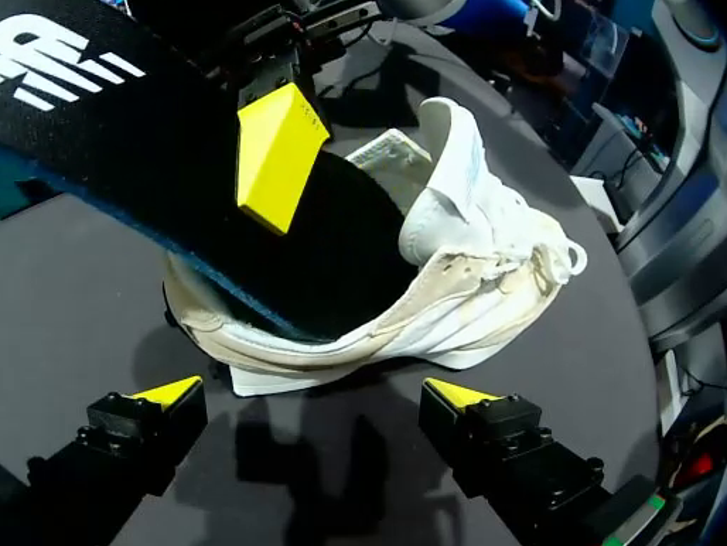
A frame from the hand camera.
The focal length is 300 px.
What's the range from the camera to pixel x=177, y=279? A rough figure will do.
around 10 cm
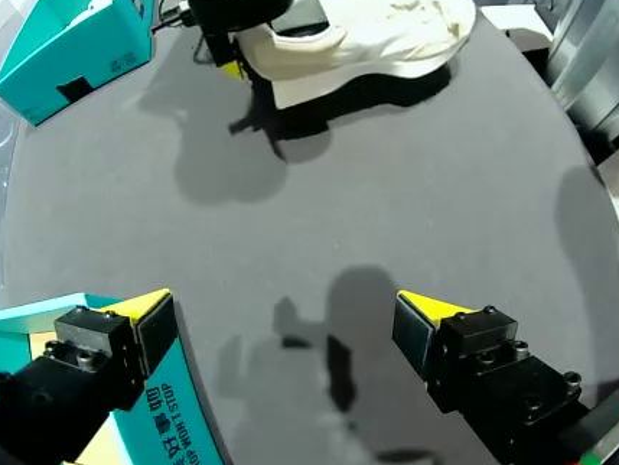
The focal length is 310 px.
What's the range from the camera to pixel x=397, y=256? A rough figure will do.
around 31 cm
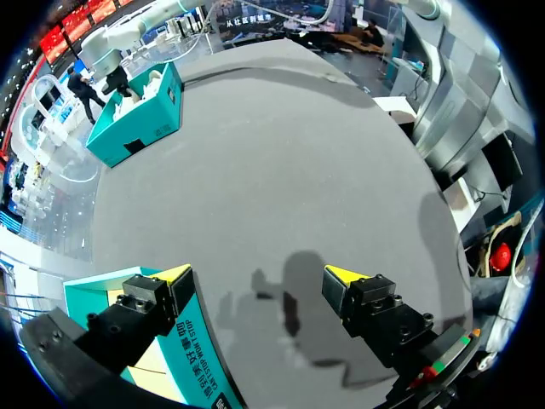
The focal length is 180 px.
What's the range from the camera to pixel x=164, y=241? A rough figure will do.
around 33 cm
